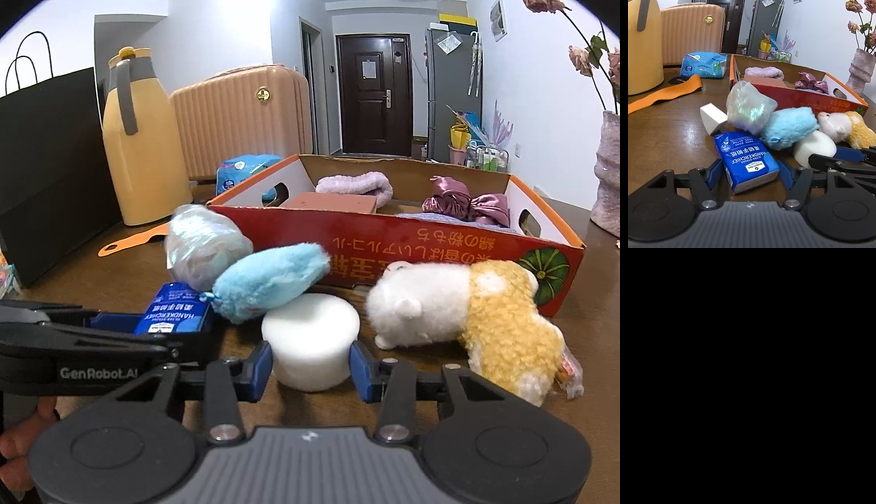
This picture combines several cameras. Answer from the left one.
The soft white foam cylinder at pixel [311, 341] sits 5.4 inches from the camera.
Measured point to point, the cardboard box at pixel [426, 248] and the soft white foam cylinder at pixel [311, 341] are 4.5 inches apart.
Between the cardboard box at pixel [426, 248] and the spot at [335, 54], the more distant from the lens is the spot at [335, 54].
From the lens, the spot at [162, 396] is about 2.7 inches away.
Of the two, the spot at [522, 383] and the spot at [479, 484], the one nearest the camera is the spot at [479, 484].
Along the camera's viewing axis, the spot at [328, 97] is 141.4 inches out.
